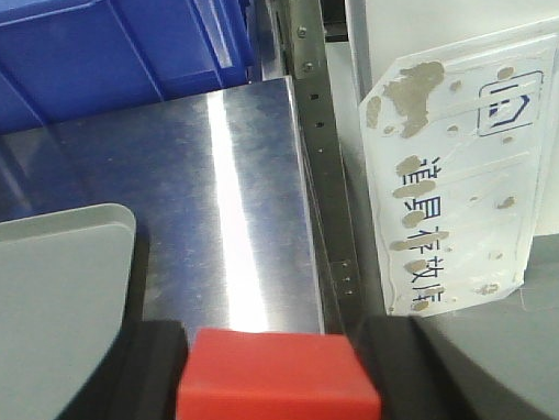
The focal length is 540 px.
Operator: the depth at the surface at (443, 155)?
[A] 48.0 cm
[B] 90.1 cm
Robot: B
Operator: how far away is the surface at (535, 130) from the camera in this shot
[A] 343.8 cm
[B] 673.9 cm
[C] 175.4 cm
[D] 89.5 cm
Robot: D
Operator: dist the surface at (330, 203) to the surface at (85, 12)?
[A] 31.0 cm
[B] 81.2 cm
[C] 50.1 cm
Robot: C
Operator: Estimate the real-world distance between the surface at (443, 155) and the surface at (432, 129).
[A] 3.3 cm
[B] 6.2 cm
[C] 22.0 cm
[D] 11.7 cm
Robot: B
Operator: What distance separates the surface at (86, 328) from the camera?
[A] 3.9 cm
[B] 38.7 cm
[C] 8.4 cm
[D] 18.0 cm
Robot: B
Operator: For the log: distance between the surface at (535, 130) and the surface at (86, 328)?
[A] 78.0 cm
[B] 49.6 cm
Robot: A
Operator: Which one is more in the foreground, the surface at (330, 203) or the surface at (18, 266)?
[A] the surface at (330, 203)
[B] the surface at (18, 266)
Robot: B
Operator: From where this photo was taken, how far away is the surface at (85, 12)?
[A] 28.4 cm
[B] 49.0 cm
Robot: B
